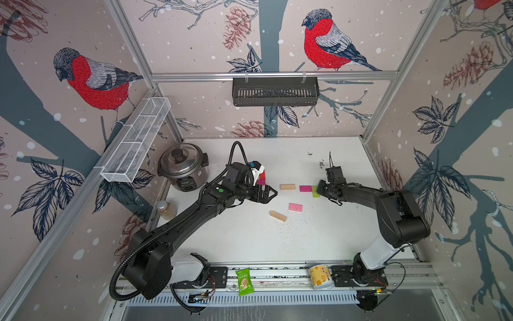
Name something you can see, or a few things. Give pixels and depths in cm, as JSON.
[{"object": "slanted wood block", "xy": [274, 214], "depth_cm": 90.6}, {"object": "green snack packet", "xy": [243, 275], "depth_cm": 74.0}, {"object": "yellow snack can", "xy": [321, 278], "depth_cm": 68.6}]
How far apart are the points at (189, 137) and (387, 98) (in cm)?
117.7
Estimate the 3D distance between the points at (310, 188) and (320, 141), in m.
0.403
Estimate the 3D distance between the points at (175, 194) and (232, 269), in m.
0.458
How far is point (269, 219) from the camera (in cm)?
90.7
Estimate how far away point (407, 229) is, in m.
0.471
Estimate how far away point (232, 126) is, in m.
1.227
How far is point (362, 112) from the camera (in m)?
1.140
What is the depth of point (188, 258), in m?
0.608
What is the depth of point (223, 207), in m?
0.584
